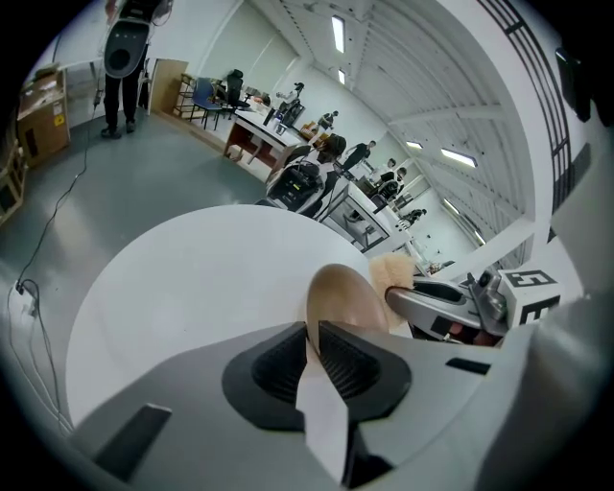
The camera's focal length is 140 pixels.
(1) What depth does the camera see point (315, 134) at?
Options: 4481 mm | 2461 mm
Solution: 4481 mm
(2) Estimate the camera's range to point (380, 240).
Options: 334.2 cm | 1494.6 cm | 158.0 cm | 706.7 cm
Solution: 158.0 cm
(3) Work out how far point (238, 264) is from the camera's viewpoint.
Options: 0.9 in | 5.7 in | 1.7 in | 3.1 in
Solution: 5.7 in
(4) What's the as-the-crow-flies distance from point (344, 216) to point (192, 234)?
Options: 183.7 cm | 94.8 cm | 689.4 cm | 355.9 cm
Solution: 183.7 cm
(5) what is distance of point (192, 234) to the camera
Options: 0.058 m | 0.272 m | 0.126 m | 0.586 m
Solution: 0.126 m
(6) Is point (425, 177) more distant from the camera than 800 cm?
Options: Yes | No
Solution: No
